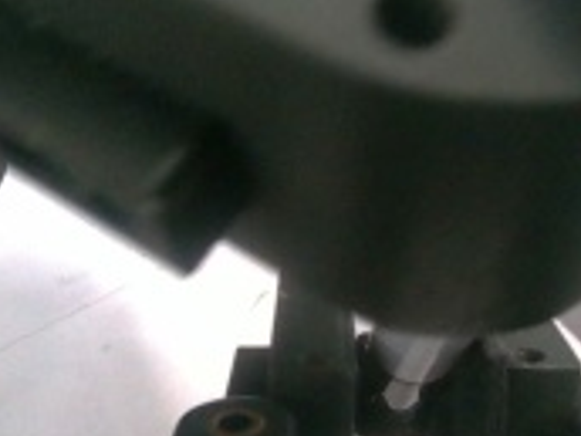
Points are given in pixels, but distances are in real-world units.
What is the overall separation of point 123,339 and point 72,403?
27mm

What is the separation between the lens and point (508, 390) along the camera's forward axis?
2.88 inches

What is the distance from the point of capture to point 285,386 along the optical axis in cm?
7.7

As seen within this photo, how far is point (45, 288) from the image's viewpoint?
284 millimetres

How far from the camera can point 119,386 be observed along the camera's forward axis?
23.5 centimetres

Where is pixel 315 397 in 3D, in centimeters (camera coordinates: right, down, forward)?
(0.3, 1.9, 7.6)

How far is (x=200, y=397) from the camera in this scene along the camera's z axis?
223mm

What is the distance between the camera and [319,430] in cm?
7.6

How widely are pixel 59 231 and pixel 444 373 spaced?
0.814 feet

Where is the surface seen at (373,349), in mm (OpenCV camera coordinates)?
(10, 16, 89)

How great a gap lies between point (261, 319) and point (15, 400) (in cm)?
8.7

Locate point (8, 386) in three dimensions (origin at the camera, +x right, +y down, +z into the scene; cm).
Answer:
(-9.5, 5.8, 25.0)

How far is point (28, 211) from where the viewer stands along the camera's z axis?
32.5 cm

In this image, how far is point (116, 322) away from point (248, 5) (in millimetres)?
223

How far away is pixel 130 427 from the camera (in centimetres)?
22.2

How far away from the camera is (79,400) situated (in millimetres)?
236
